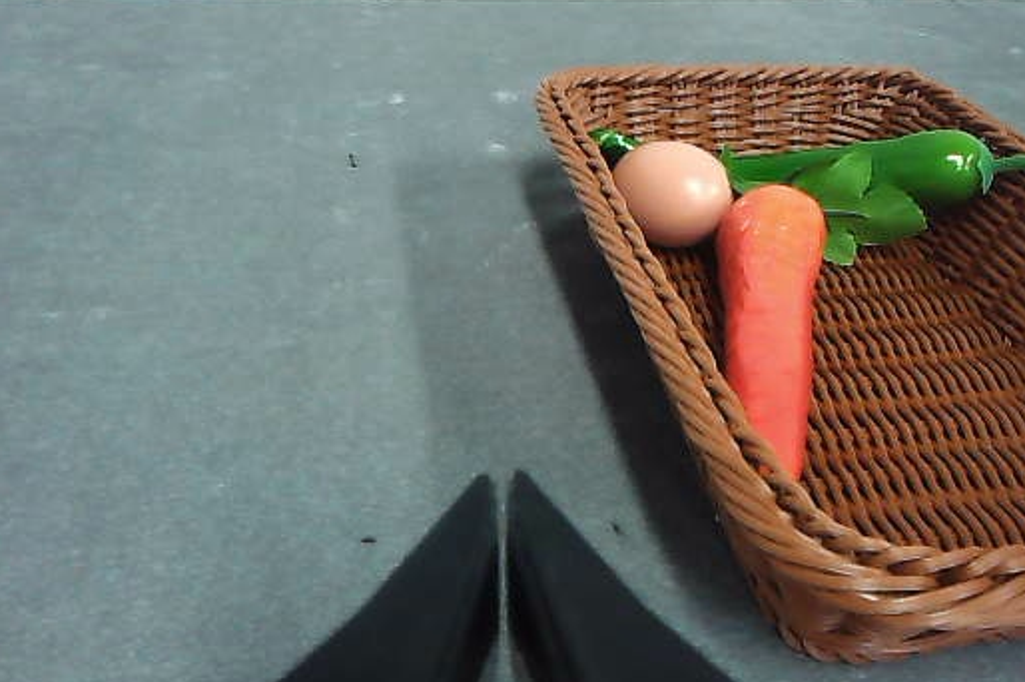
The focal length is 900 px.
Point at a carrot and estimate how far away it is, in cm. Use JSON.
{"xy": [770, 238], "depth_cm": 32.2}
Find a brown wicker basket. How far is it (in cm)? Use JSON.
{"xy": [956, 513], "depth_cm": 26.6}
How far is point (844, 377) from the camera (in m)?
0.32
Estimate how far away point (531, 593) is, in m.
0.09
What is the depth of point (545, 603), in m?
0.09
